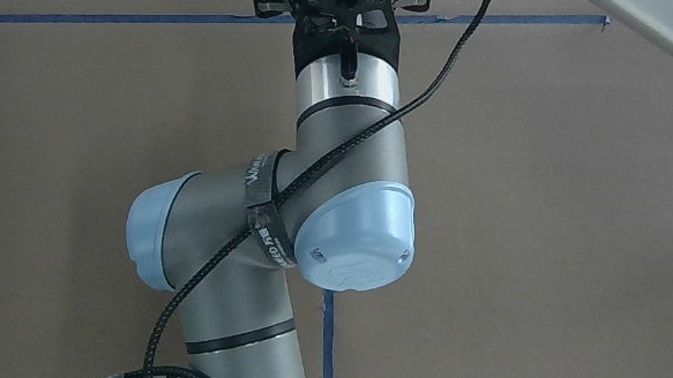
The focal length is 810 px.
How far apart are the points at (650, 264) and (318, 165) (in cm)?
44.4
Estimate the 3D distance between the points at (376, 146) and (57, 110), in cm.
47.0
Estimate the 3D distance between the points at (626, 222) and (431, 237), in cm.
20.0
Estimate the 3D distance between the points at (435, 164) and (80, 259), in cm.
37.1
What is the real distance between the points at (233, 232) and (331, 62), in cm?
13.4
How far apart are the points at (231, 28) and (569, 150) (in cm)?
38.8
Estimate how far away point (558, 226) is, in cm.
81.9
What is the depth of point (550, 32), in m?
0.895
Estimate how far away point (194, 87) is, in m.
0.867
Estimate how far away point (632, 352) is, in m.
0.775
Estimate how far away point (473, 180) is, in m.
0.833
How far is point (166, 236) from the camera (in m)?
0.537
